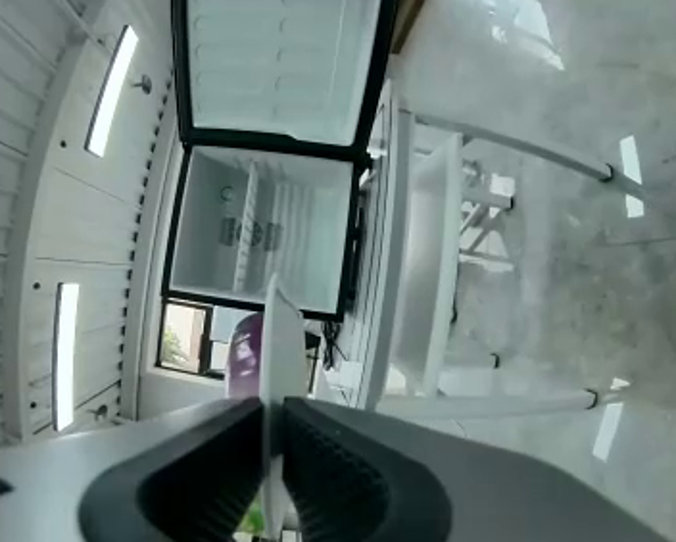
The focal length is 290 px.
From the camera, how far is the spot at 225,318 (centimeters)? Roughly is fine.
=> 301cm.
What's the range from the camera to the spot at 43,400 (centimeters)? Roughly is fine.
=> 158cm.
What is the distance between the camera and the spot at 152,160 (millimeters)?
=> 3113mm.
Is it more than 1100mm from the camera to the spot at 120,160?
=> Yes.
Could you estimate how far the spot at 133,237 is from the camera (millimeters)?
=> 3012mm.
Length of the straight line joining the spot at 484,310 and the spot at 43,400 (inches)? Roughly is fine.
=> 131in.
